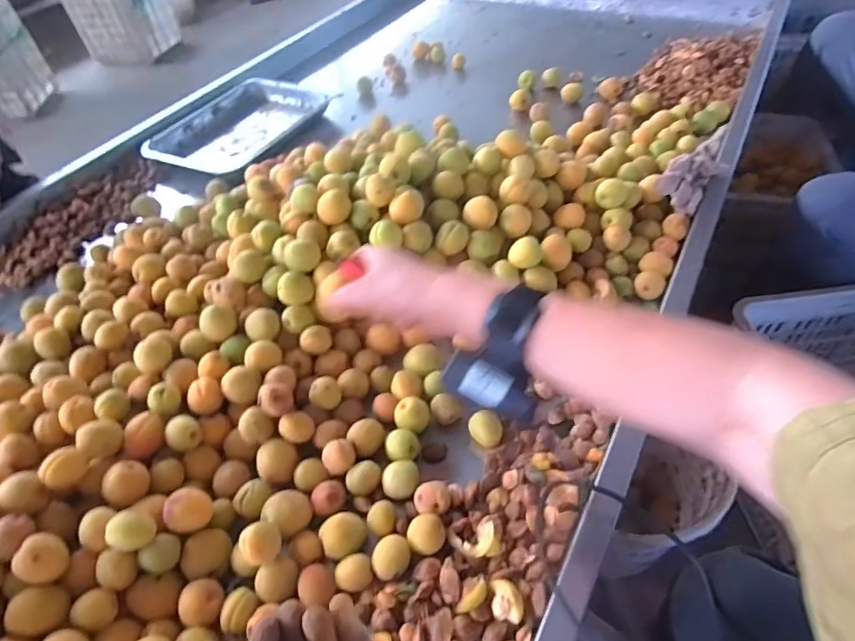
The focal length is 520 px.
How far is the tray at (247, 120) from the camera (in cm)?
107.4
